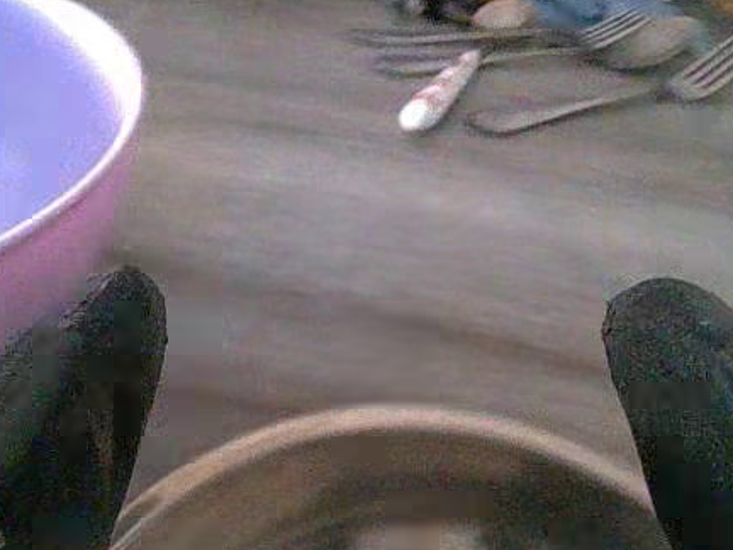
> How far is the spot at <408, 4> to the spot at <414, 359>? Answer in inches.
9.3 inches
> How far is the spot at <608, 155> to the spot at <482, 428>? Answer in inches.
6.5 inches
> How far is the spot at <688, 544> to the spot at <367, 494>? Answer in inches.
2.6 inches
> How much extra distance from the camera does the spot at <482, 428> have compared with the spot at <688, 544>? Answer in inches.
2.2 inches
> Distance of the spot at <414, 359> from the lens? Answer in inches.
6.7 inches
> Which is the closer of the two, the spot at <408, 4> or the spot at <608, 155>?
The spot at <608, 155>
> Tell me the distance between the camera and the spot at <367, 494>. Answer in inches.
5.2 inches
